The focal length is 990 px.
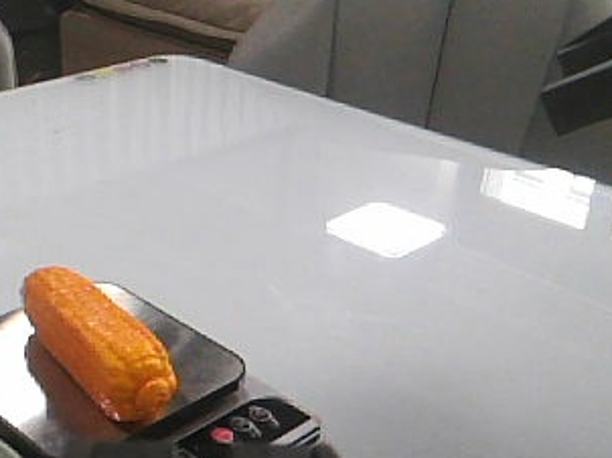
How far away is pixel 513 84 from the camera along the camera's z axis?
124.8 centimetres

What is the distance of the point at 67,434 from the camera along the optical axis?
0.484 meters

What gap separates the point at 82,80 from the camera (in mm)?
1120

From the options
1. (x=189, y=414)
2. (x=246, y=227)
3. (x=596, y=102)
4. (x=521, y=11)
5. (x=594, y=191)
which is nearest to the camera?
(x=596, y=102)

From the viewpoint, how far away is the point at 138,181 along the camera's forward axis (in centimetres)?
87.2

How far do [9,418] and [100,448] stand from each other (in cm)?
41.4

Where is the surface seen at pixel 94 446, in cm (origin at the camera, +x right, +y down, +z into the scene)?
(-2.2, 2.3, 10.3)

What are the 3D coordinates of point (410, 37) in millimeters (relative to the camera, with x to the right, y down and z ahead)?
(127, -236, 1267)

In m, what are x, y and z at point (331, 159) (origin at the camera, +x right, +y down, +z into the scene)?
(0.023, -0.066, 0.955)

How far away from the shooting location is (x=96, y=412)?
1.645 ft

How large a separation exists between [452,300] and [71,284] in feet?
0.962

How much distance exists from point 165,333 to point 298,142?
0.441 metres

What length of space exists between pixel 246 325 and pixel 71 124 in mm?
415

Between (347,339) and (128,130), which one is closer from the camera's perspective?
(347,339)

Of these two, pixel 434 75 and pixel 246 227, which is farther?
pixel 434 75

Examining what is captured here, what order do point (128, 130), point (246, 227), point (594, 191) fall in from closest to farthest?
point (246, 227) < point (594, 191) < point (128, 130)

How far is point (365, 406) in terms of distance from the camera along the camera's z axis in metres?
0.594

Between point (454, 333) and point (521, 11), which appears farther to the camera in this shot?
point (521, 11)

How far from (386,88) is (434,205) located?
445 mm

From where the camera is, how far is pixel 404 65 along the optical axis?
1278 mm

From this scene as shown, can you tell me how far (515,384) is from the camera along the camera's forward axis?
631 mm

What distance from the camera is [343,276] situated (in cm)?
73.9

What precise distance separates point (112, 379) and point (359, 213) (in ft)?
1.309
